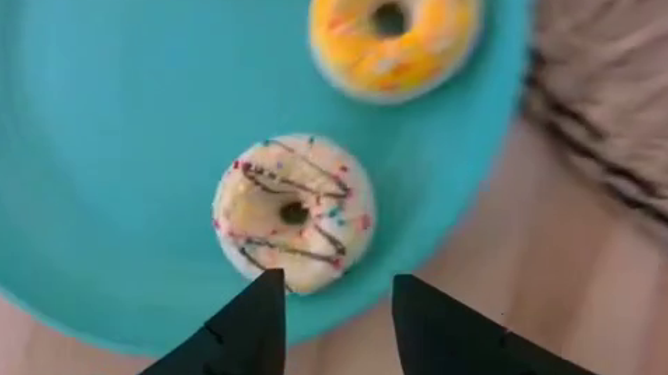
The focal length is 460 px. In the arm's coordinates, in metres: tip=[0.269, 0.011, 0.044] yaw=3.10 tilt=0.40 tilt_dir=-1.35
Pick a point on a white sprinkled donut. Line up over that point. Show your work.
White sprinkled donut: at (293, 214)
Going straight down, the gripper lands at: (347, 277)
Error right in the image ~ -0.017 m
Error up in the image ~ 0.019 m
Image right, in the arm's axes = (cos(yaw), sin(yaw)) = (cos(3.10), sin(3.10)) = (-0.999, 0.042)
Image up, in the arm's axes = (-sin(yaw), cos(yaw)) = (-0.042, -0.999)
Move = error right * image right + error up * image up = -0.017 * (-0.999, 0.042) + 0.019 * (-0.042, -0.999) = (0.016, -0.020) m
Goal = tip + move = (0.269, 0.011) + (0.016, -0.020) = (0.285, -0.009) m
Distance to move = sqrt(0.016**2 + (-0.020)**2) = 0.026 m
Lined up to begin with (within 0.02 m)? 0.026 >= 0.02, so no
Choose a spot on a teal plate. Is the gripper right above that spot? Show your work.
Teal plate: at (62, 139)
Going straight down, the gripper lands at: (347, 277)
Error right in the image ~ -0.101 m
Error up in the image ~ 0.047 m
Image right, in the arm's axes = (cos(yaw), sin(yaw)) = (cos(3.10), sin(3.10)) = (-0.999, 0.042)
Image up, in the arm's axes = (-sin(yaw), cos(yaw)) = (-0.042, -0.999)
Move = error right * image right + error up * image up = -0.101 * (-0.999, 0.042) + 0.047 * (-0.042, -0.999) = (0.099, -0.051) m
Goal = tip + move = (0.269, 0.011) + (0.099, -0.051) = (0.368, -0.040) m
Distance to move = sqrt(0.099**2 + (-0.051)**2) = 0.111 m
Lined up (within 0.02 m)? 0.111 >= 0.02, so no
